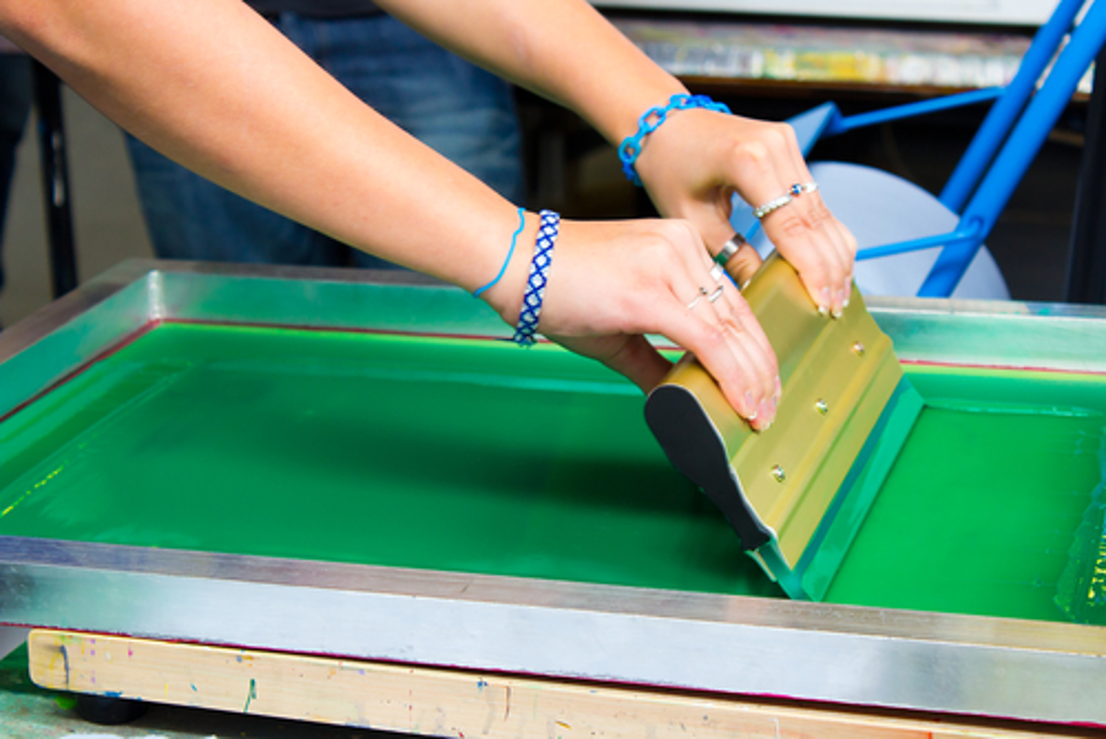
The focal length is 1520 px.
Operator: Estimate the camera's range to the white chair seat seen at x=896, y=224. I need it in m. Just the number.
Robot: 1.08
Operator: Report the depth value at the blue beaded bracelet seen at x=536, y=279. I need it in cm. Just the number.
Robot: 65
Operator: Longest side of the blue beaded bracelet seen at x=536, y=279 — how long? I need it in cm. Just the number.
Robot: 6
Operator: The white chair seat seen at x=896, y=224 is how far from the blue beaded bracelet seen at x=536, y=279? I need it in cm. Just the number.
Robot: 50
